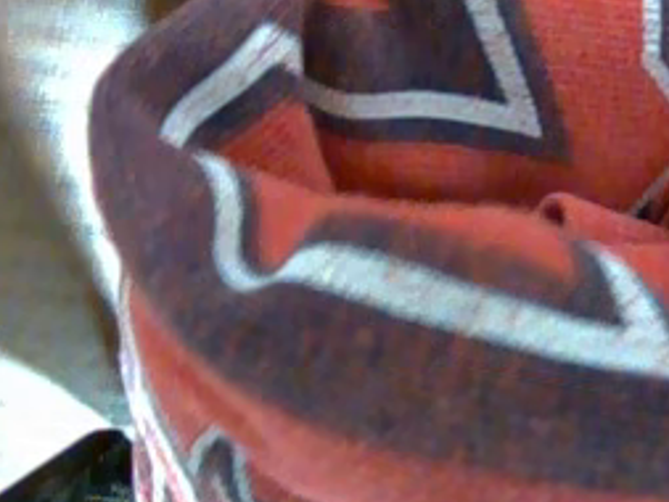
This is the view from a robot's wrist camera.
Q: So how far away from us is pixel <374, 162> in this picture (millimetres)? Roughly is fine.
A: 74
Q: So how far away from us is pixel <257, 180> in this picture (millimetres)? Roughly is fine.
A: 61
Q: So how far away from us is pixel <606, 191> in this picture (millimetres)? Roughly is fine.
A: 75
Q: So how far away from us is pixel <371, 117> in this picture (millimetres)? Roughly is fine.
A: 72
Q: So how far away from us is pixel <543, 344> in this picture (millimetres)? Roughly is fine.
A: 54
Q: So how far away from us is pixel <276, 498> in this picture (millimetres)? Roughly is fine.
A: 64
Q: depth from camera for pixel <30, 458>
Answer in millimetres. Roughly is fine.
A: 109
